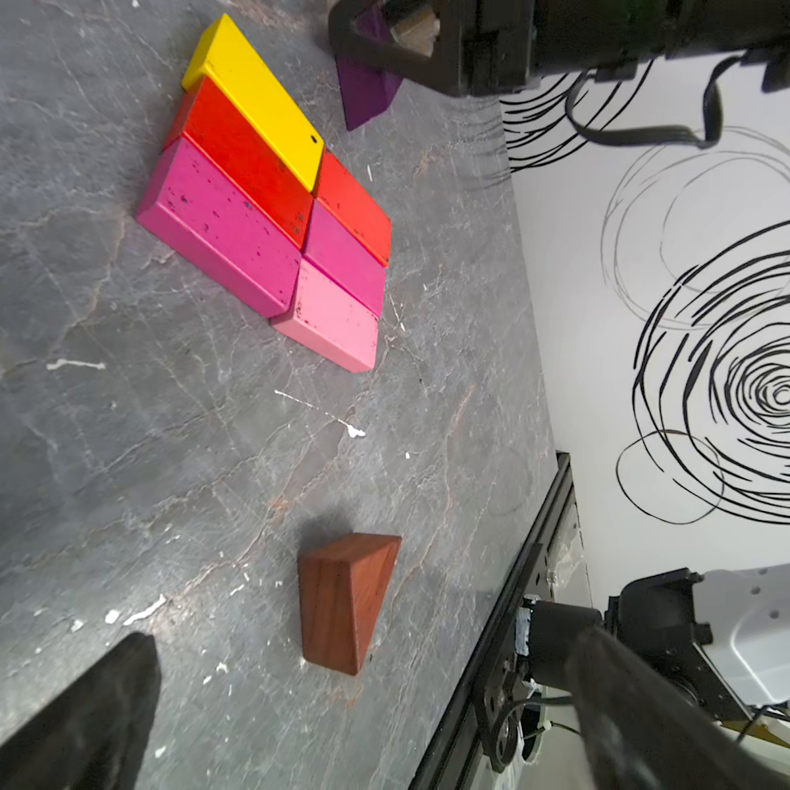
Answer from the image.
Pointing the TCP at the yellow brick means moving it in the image up.
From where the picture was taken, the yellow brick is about 0.178 metres away.
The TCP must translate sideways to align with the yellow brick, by 0.043 metres to the left.
